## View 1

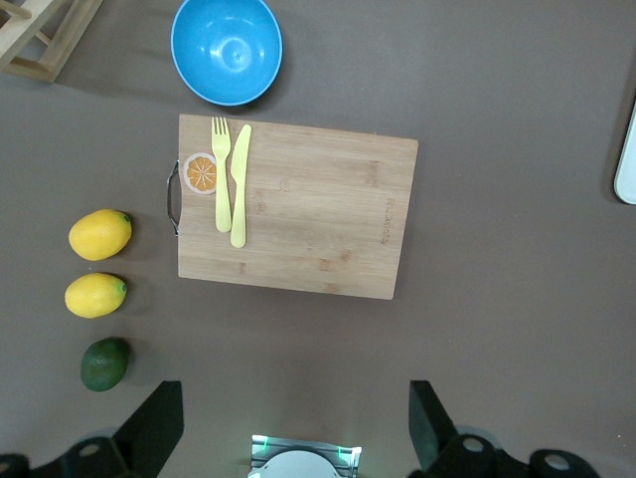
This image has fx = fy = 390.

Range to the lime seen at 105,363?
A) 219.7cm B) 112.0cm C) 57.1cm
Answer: C
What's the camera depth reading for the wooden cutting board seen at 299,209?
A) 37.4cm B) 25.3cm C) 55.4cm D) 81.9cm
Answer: C
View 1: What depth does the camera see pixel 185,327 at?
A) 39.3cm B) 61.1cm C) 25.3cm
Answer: B
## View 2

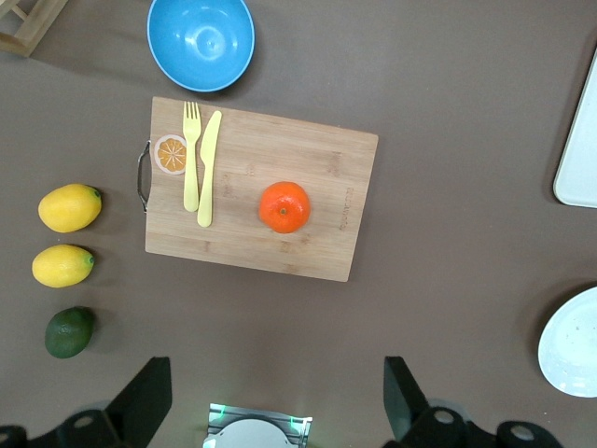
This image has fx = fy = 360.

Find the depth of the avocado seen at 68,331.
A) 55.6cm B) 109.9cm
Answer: A
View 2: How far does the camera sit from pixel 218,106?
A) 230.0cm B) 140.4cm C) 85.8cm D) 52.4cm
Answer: D
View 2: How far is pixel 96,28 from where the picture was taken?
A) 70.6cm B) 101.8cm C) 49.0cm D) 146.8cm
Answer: C
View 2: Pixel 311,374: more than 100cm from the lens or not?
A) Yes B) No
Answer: B
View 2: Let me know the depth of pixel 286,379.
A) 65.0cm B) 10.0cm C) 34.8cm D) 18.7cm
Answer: A
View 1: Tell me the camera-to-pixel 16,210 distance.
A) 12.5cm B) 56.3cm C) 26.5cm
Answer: B
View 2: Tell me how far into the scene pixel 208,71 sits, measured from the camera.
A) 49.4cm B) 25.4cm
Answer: A
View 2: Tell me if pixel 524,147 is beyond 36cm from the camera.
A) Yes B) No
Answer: A
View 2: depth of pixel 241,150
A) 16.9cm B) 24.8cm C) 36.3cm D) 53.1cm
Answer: D
